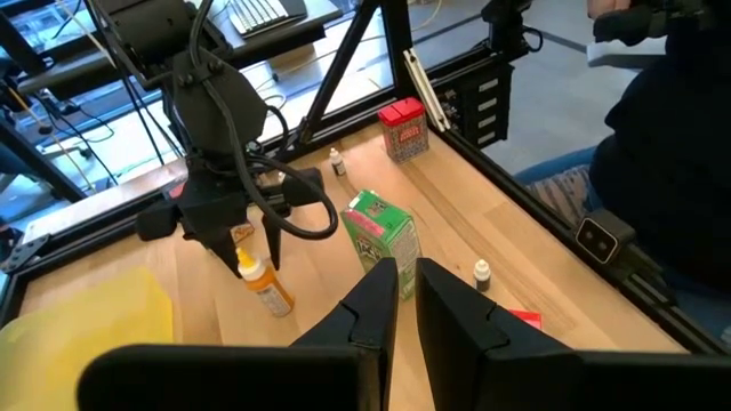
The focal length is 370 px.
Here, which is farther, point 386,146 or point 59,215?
point 59,215

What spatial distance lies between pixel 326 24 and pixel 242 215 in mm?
834

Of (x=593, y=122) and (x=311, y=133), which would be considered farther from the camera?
(x=593, y=122)

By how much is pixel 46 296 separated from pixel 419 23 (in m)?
2.84

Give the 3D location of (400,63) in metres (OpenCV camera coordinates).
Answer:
(0.056, -0.260, 0.656)

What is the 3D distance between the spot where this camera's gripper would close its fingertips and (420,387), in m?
0.31

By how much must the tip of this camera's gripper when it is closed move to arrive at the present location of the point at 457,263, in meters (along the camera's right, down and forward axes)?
(0.101, 0.049, 0.354)

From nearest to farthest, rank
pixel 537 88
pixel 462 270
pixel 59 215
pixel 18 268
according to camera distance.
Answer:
1. pixel 462 270
2. pixel 18 268
3. pixel 59 215
4. pixel 537 88

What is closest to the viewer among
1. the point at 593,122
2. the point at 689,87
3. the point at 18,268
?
the point at 689,87

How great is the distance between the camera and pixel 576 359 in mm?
35

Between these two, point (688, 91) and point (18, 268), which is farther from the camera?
point (18, 268)

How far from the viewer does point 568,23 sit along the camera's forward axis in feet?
8.03

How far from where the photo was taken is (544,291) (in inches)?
16.36

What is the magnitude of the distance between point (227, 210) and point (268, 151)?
1.300ft

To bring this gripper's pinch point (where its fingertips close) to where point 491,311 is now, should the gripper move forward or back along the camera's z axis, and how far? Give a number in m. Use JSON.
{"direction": "back", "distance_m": 0.038}

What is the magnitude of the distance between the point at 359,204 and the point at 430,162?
0.25 m

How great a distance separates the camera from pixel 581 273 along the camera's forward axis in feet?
1.38

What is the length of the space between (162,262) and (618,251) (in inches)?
24.09

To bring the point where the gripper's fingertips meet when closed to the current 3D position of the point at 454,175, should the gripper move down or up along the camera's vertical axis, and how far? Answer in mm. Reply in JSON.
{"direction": "up", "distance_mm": 71}

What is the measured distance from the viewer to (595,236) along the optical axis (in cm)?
40.3

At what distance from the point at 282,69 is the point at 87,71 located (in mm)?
1928

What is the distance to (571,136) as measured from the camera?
1.71 meters

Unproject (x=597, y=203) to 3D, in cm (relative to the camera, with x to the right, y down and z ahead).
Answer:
(44.3, -1.1, 71.1)

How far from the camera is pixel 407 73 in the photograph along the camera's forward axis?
2.193ft

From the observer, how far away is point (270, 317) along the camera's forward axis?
1.523 feet

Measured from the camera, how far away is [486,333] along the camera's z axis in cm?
6.3

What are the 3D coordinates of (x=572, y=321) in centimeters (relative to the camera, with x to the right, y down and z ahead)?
(21.5, 11.8, 38.7)
